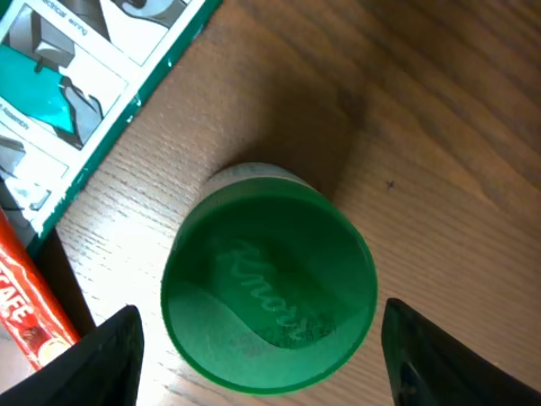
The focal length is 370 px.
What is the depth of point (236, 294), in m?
0.109
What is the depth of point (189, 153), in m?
0.182
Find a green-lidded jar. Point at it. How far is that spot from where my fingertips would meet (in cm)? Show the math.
Where the fingertips would meet: at (255, 335), depth ≈ 9.5 cm
Green-lidded jar: at (271, 281), depth ≈ 10.9 cm
Forward = object depth - fingertip depth = 10.9 - 9.5 = 1.4 cm
Right of the fingertips ≈ 0.5 cm
Down from the fingertips ≈ -1.1 cm
Distance = √(forward² + right² + down²) = √(1.4² + 0.5² + (-1.1)²) = 1.8 cm
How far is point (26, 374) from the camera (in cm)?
19.9
